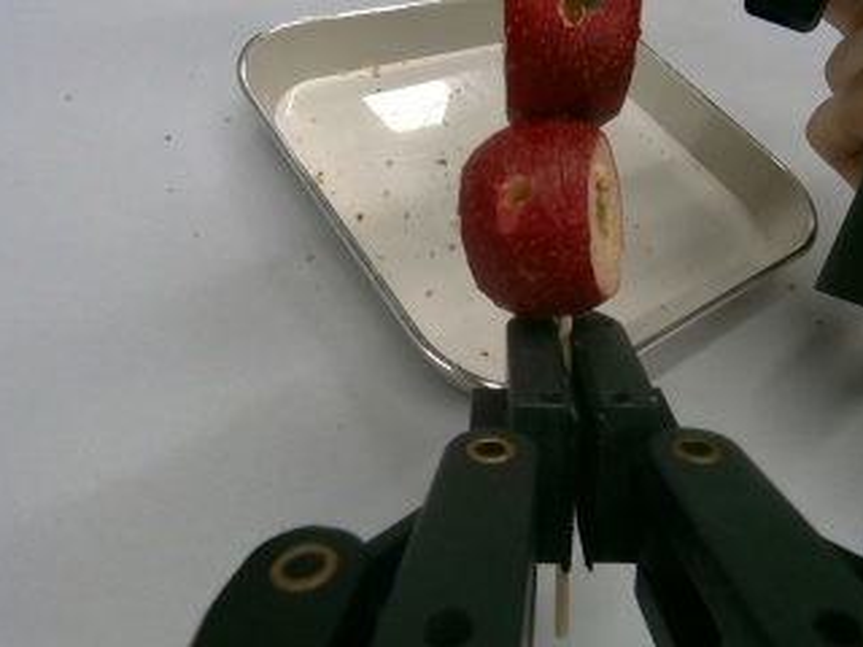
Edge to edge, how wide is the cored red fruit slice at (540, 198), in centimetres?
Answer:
Approx. 2.5cm
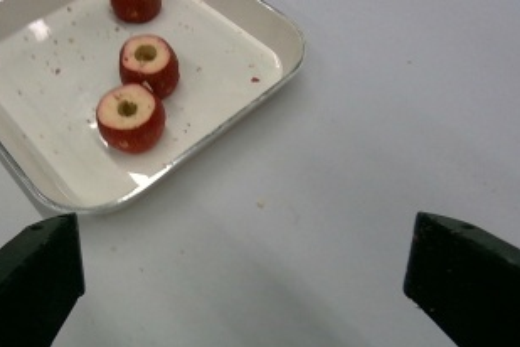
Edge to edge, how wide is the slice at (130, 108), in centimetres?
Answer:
Approx. 2.9cm
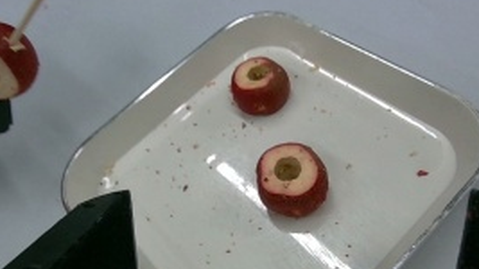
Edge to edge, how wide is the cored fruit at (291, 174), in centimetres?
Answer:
Approx. 2.8cm
